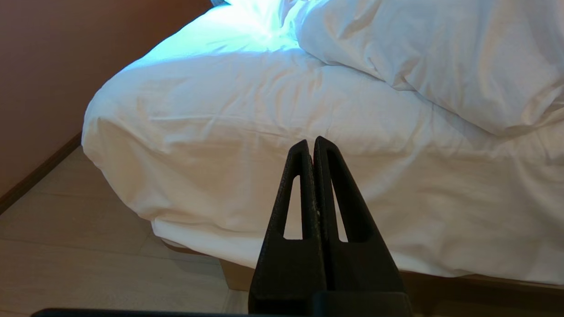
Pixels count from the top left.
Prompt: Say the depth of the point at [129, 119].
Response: 46.2 cm

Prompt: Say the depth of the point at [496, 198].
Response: 39.7 cm

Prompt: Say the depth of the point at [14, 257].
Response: 92.8 cm

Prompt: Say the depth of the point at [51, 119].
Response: 122.9 cm

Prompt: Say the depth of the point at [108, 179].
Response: 54.4 cm

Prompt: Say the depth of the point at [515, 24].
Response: 32.8 cm

